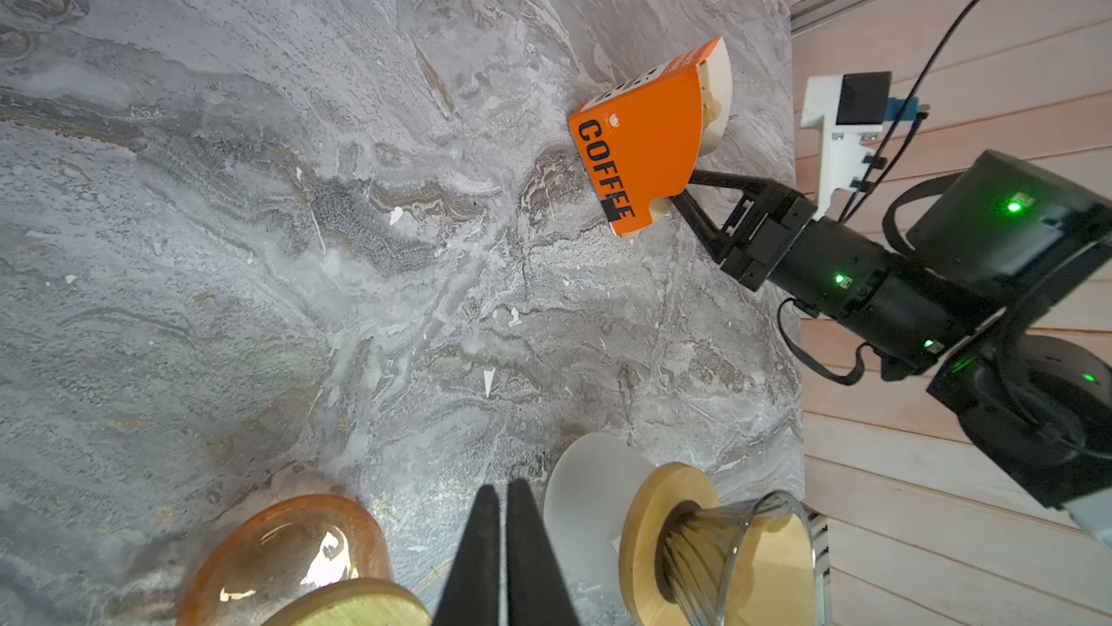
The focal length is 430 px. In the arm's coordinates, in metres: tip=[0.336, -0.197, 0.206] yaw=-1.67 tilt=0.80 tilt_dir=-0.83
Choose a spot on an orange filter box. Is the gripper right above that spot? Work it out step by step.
Orange filter box: pixel (650, 125)
Going straight down, the gripper lands at: (312, 381)
Gap right in the image ≈ 0.218 m
Gap up in the image ≈ 0.167 m
Image right, in the arm's axes = (cos(yaw), sin(yaw)) = (cos(-1.67), sin(-1.67)) = (-0.099, -0.995)
Image up, in the arm's axes = (-sin(yaw), cos(yaw)) = (0.995, -0.099)
Move = gap right × image right + gap up × image up = 0.218 × (-0.099, -0.995) + 0.167 × (0.995, -0.099) = (0.145, -0.233) m
Target = tip + move = (0.336, -0.197) + (0.145, -0.233) = (0.481, -0.430) m
Length of the move = √(0.145² + (-0.233)²) = 0.274 m
Lined up (within 0.02 m)? 0.274 ≥ 0.02, so no
